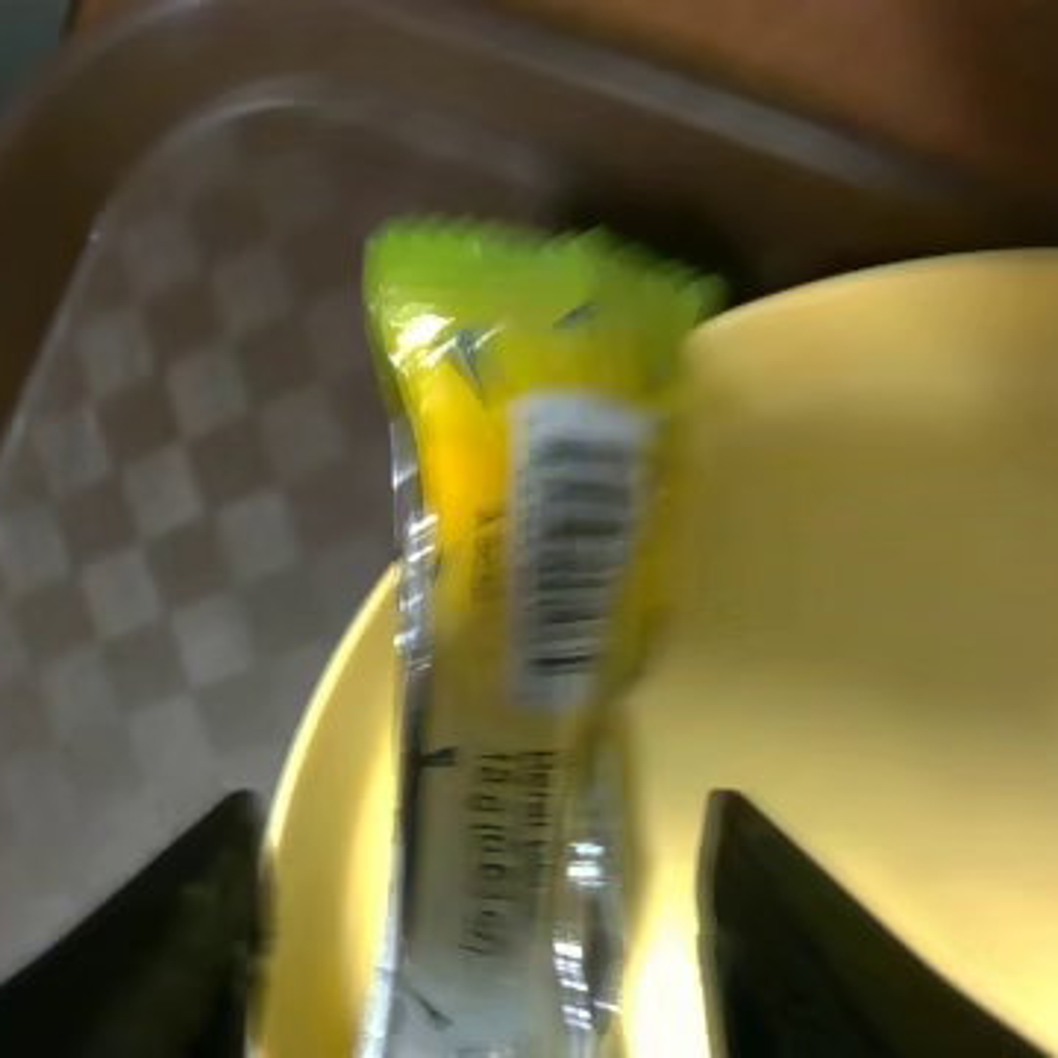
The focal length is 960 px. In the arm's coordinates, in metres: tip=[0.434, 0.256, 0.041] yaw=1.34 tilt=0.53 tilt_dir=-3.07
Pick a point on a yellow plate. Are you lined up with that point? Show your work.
Yellow plate: pixel (1041, 662)
Spot straight below the gripper: (483, 855)
Gap right in the image ≈ 0.068 m
Gap up in the image ≈ 0.020 m
Image right, in the arm's axes = (cos(yaw), sin(yaw)) = (cos(1.34), sin(1.34)) = (0.229, 0.973)
Image up, in the arm's axes = (-sin(yaw), cos(yaw)) = (-0.973, 0.229)
Move = gap right × image right + gap up × image up = 0.068 × (0.229, 0.973) + 0.020 × (-0.973, 0.229) = (-0.004, 0.071) m
Goal = tip + move = (0.434, 0.256) + (-0.004, 0.071) = (0.430, 0.327) m
Length of the move = √((-0.004)² + 0.071²) = 0.071 m
Lined up (within 0.02 m)? 0.071 ≥ 0.02, so no
